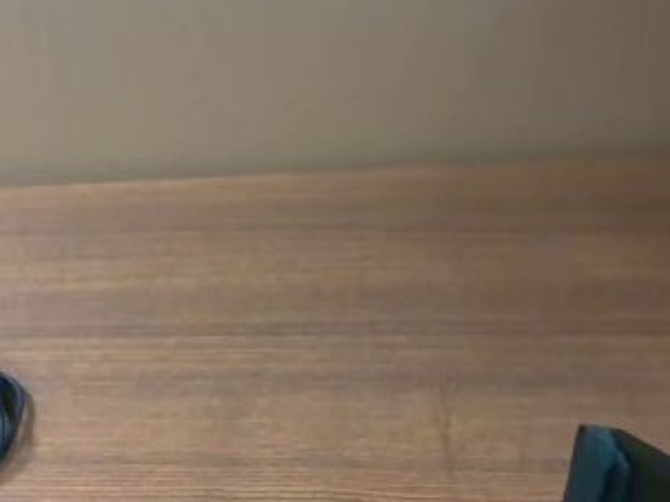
Depth of the surface at (x=447, y=231) from the viewer?
[A] 27.9 cm
[B] 14.7 cm
[C] 53.2 cm
[D] 101.5 cm
C
Give me the depth of the surface at (x=370, y=350).
[A] 41.7 cm
[B] 60.7 cm
[C] 28.6 cm
A
is the surface at (x=569, y=80) behind the surface at (x=624, y=315) depth-wise
[A] No
[B] Yes
B
What's the z-distance of the surface at (x=292, y=118) from the camera?
[A] 134.9 cm
[B] 42.4 cm
[C] 91.7 cm
[D] 62.4 cm
D
Depth to the surface at (x=525, y=100), please.
[A] 31.0 cm
[B] 7.5 cm
[C] 63.0 cm
[D] 15.3 cm
C
Does the surface at (x=244, y=463) sit beyond the 10 cm mark from the camera?
[A] No
[B] Yes
B
